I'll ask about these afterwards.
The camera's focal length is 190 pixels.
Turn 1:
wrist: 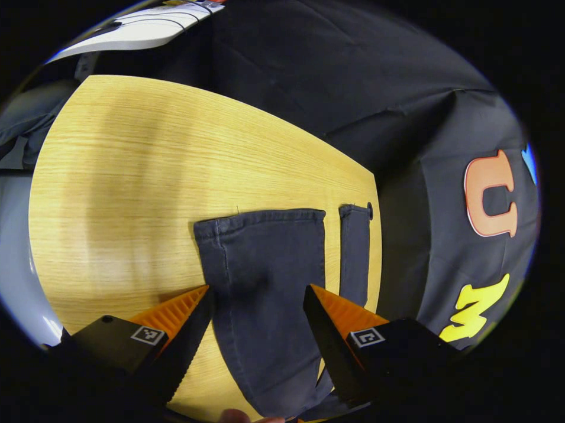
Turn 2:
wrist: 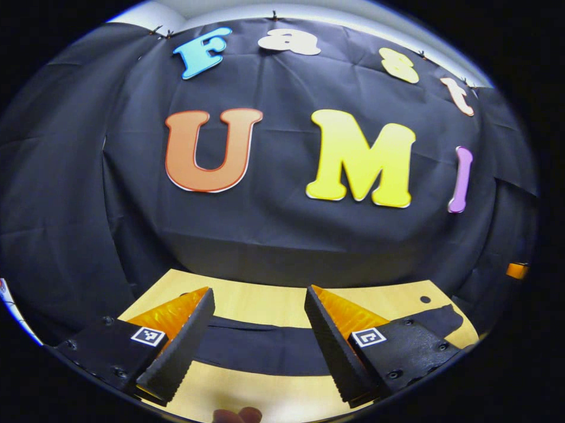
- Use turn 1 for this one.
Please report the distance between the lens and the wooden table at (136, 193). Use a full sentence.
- The distance from the camera to the wooden table at (136, 193) is 0.100 meters.
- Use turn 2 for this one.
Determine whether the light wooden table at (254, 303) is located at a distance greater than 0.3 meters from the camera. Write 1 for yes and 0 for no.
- 1
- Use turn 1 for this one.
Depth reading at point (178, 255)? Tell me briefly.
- The camera sees point (178, 255) at a depth of 0.118 meters.
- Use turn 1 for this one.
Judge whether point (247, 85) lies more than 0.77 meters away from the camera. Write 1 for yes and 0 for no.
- 0
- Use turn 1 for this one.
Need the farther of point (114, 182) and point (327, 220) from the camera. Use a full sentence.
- Between point (114, 182) and point (327, 220), the one lying at greater depth is point (327, 220).
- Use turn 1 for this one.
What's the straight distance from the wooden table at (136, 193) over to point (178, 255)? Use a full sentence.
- The segment joining the wooden table at (136, 193) and point (178, 255) has a length of 0.059 meters.
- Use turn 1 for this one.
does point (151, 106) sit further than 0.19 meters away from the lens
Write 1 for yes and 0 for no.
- 0
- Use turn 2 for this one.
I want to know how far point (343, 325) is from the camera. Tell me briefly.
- The photo places point (343, 325) at a depth of 0.082 meters.
